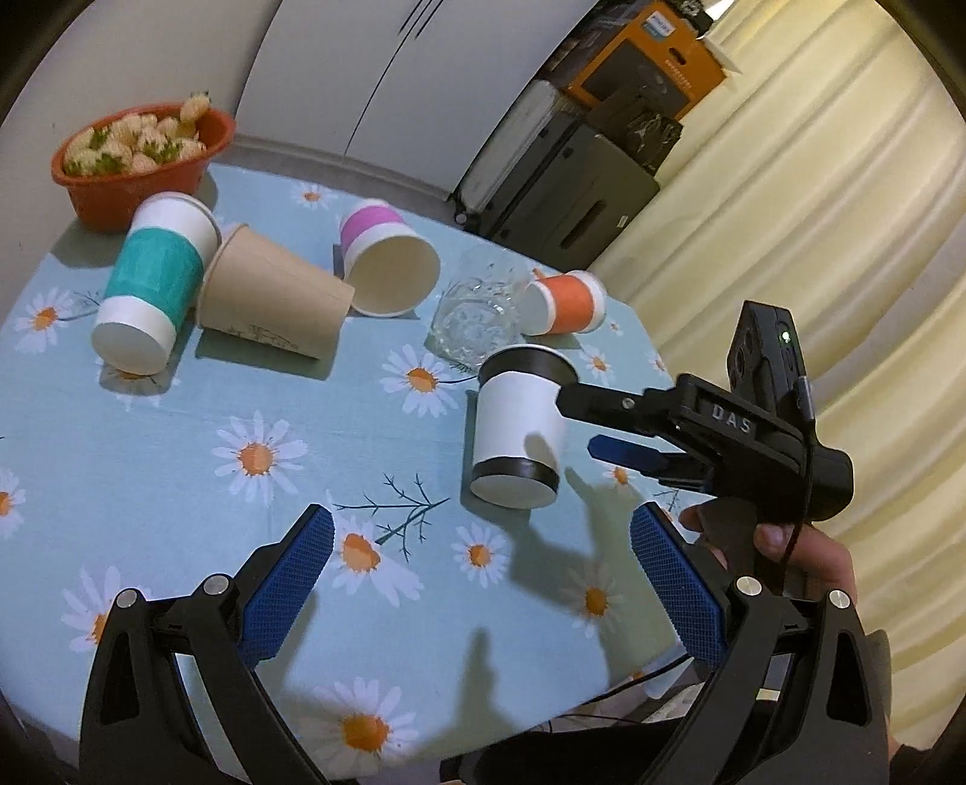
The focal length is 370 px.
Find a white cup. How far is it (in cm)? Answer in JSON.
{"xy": [521, 426], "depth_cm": 21.9}
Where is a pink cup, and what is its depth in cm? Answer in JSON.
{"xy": [390, 265], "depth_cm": 24.7}
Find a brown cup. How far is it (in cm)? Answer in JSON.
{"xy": [259, 293], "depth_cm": 17.0}
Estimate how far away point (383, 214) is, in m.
0.254
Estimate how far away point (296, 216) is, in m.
0.292
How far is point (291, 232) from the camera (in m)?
0.277
